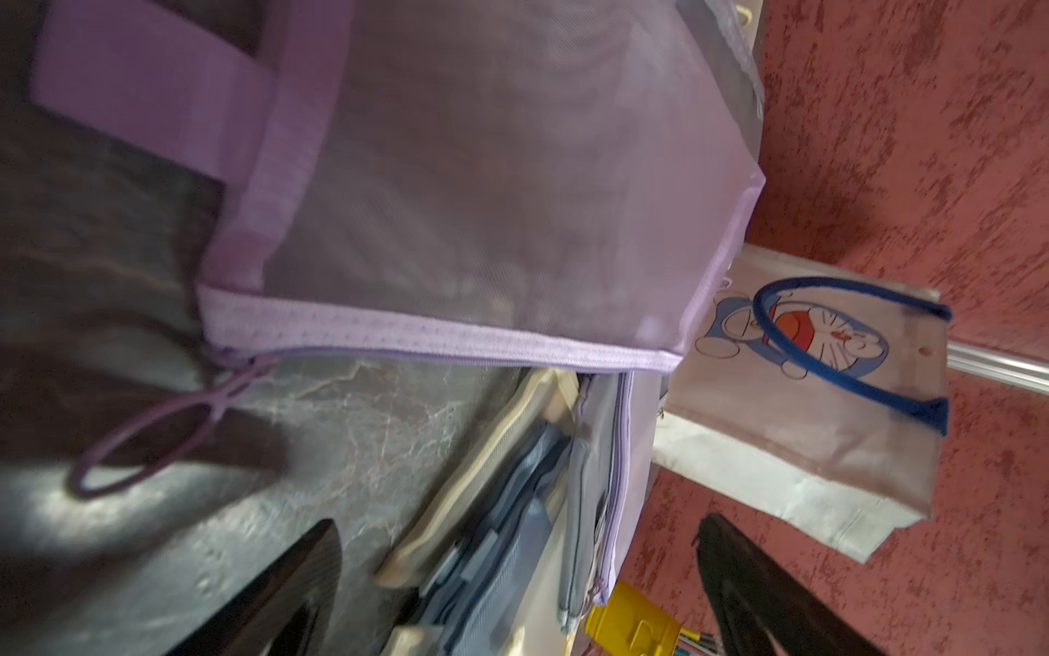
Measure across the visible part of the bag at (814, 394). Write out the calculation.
Real span ≈ 28.4 cm
Opposite edges: (780, 515), (849, 273)
Span in pixels = sqrt((849 - 780)^2 + (515 - 273)^2) = 252 px
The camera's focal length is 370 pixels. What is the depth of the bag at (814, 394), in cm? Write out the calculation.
Distance = focal length * real span / span in pixels = 370 * 28.4 / 252 = 41.7 cm
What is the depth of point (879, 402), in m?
0.34
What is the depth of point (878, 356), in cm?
38.1
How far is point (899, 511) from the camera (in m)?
0.31
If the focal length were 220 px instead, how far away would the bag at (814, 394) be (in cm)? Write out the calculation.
Distance = focal length * real span / span in pixels = 220 * 28.4 / 252 = 24.8 cm
